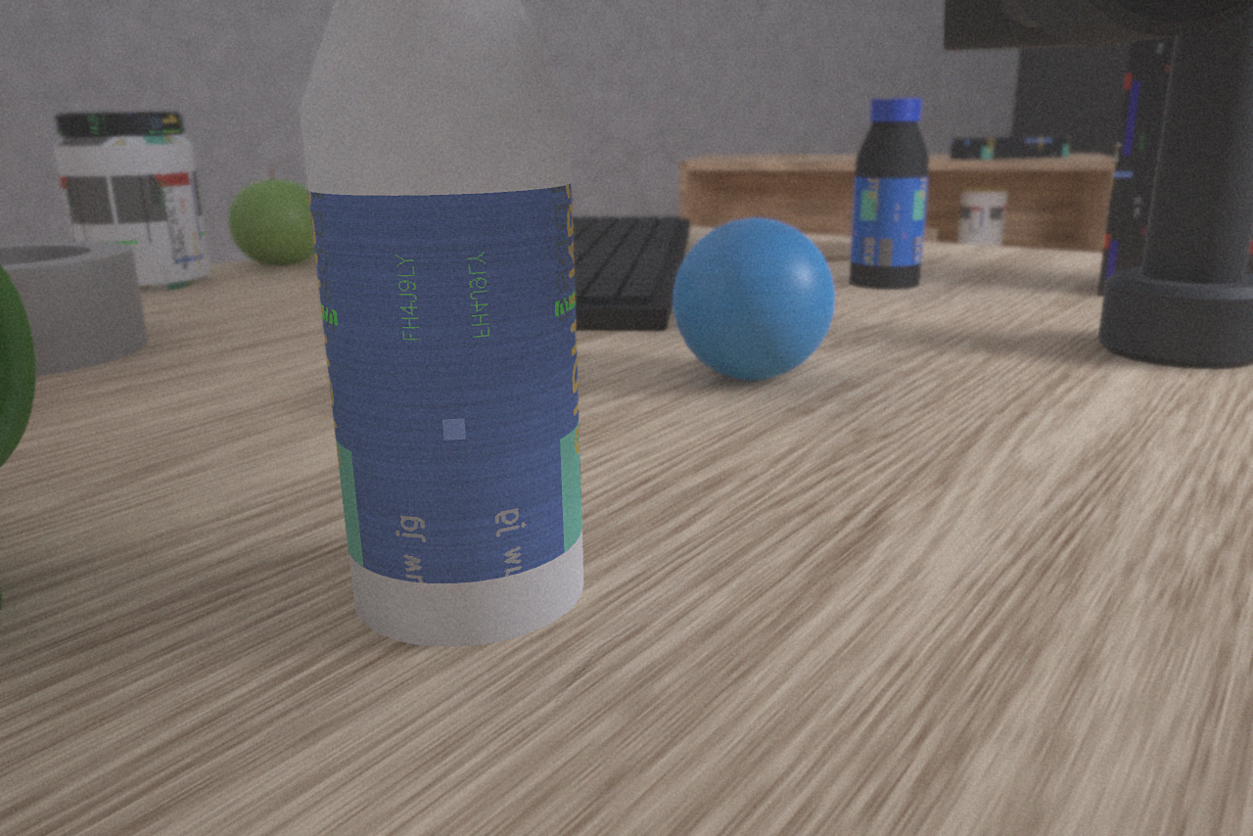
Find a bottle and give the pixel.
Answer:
[890, 199]

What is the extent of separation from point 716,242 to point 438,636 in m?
0.22

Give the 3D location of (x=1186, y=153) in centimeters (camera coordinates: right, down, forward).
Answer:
(23.6, -11.1, 40.4)

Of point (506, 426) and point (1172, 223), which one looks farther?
point (1172, 223)

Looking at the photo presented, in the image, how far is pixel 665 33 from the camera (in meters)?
3.35

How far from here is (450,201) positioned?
0.584 ft

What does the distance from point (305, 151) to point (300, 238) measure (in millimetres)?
565

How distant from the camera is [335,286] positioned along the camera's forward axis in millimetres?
190

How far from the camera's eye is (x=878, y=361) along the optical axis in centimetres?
43.4

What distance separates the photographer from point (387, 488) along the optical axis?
7.76 inches

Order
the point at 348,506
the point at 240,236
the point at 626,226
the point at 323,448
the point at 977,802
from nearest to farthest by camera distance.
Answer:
1. the point at 977,802
2. the point at 348,506
3. the point at 323,448
4. the point at 240,236
5. the point at 626,226

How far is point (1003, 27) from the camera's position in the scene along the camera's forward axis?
340 mm

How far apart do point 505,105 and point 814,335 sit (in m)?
0.23

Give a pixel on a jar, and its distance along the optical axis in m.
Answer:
(135, 192), 0.614 m

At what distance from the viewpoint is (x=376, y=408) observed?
192 millimetres

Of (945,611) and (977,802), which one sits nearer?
(977,802)

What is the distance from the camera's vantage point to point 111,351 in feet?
1.49

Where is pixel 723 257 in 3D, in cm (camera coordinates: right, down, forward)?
(3.8, -6.2, 37.4)

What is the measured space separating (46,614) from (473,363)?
0.12m
